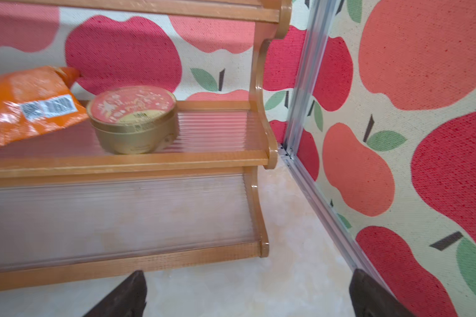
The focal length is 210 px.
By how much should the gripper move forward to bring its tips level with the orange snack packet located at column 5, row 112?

Looks like 156 millimetres.

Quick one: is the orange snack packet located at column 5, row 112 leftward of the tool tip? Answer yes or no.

Yes.

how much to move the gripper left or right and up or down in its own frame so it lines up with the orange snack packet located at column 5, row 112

Go 255 millimetres to the left and 35 millimetres up.

